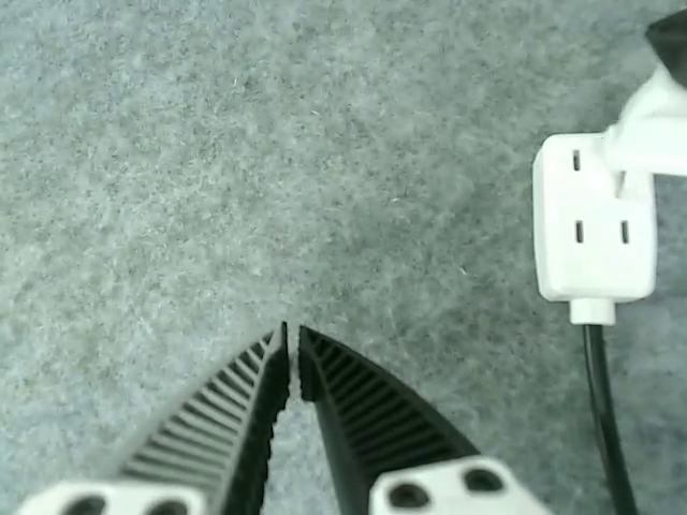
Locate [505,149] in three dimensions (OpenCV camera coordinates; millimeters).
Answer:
(56, -37, 167)

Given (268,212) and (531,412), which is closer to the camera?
(531,412)

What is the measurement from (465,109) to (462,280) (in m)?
0.061

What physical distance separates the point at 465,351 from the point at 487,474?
0.307ft

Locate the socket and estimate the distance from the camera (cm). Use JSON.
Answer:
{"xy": [593, 220], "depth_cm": 13.8}

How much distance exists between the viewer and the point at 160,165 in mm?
197

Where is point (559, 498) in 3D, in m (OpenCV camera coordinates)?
(0.065, 0.072, 0.146)

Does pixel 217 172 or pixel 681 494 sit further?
pixel 217 172

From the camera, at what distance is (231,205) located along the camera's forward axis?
186mm

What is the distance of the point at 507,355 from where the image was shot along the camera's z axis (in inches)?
6.15

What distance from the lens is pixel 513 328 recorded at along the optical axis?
15.7 centimetres

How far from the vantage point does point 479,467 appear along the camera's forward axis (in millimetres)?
68

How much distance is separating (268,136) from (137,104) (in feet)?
0.203

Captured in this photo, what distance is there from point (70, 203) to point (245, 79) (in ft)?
0.292

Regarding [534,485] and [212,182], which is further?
[212,182]

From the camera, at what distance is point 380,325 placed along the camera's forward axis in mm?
166

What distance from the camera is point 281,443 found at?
166 millimetres

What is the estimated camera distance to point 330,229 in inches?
6.92
